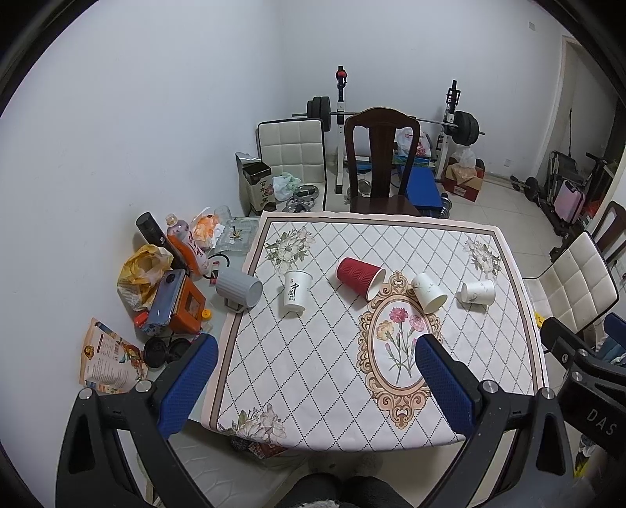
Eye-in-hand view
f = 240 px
If the grey ribbed mug is nudged a bit to the left in the camera view, does the horizontal gap between it and the white marbled paper cup at column 429, row 292 shrink?
a. yes b. no
b.
Moving the center of a region of interest from the red ribbed paper cup at column 360, row 276 over to the grey ribbed mug, is the horizontal move to the left or right?
a. right b. left
b.
